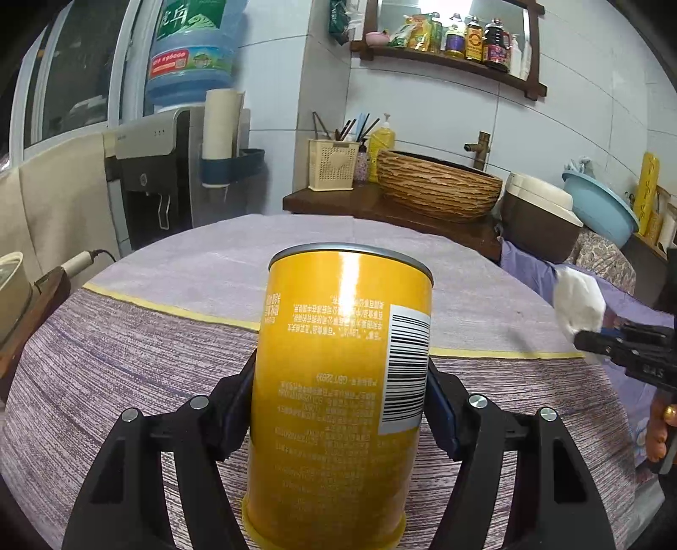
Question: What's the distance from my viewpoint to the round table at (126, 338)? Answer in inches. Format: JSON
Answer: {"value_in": 7.7}

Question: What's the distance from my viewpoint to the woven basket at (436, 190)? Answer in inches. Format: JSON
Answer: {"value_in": 22.5}

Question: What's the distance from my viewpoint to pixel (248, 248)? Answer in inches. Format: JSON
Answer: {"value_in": 14.6}

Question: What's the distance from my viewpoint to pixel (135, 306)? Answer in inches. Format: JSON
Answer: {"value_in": 9.3}

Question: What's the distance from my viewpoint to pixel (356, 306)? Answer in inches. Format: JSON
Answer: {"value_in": 2.9}

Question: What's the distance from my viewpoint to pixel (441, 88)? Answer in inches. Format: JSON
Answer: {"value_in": 28.8}

